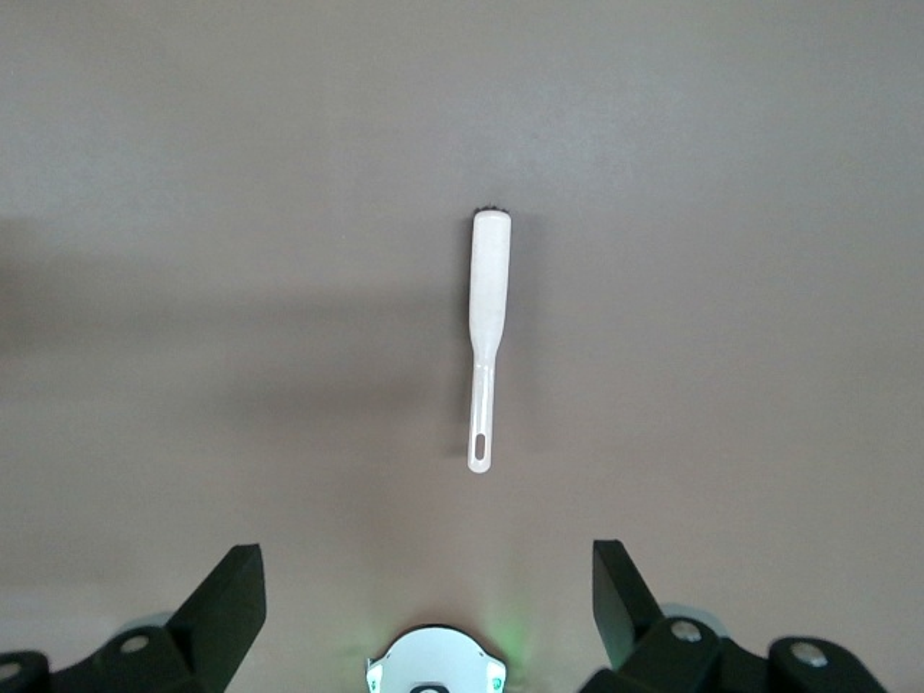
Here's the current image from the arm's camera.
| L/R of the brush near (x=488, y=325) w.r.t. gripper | right |
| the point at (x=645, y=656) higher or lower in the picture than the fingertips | lower |
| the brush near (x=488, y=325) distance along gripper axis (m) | 0.45 |
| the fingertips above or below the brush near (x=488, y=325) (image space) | below |
